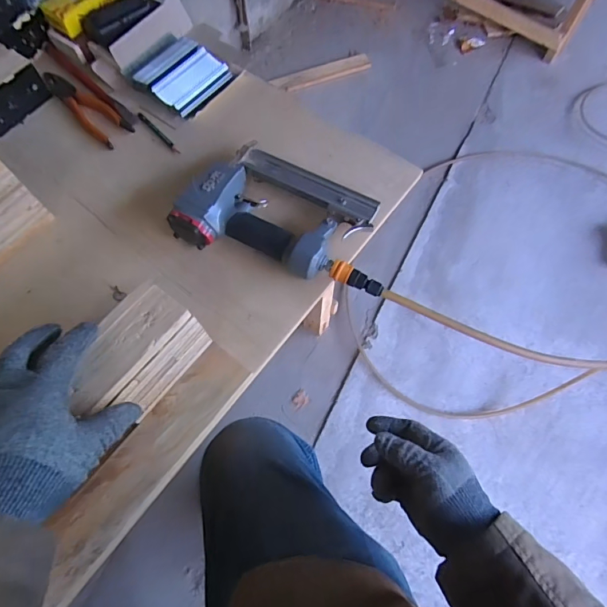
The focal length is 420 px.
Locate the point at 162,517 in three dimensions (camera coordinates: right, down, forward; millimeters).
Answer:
(-321, 486, 953)

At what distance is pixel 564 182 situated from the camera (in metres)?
1.249

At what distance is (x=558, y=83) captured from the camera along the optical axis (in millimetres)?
1349

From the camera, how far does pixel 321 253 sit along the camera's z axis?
501 millimetres

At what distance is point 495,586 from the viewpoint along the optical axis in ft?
1.157

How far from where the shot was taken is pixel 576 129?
1.298m

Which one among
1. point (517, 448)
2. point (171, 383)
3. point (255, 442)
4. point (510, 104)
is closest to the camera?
point (171, 383)

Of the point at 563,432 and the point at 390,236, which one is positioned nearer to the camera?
the point at 563,432

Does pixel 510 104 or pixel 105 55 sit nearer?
pixel 105 55

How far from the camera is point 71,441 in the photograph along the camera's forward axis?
0.306 meters

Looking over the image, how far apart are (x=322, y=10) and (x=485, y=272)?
1181 mm

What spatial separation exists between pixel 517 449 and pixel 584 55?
4.156 feet

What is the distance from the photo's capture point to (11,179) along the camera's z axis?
49.4cm

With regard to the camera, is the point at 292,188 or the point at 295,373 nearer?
the point at 292,188

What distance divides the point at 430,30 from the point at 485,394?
126.7 centimetres

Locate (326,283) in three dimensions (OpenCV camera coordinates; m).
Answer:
(0.029, -0.026, 0.536)

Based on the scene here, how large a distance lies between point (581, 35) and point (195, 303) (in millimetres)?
1593

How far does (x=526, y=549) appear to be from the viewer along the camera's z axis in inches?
14.06

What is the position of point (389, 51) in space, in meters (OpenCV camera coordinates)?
(0.300, -0.883, 1.470)

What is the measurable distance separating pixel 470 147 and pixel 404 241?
1.345 feet

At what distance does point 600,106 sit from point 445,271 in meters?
0.752

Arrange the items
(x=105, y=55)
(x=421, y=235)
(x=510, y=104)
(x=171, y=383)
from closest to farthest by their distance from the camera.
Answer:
(x=171, y=383) → (x=105, y=55) → (x=421, y=235) → (x=510, y=104)

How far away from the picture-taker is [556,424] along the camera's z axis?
3.342 ft
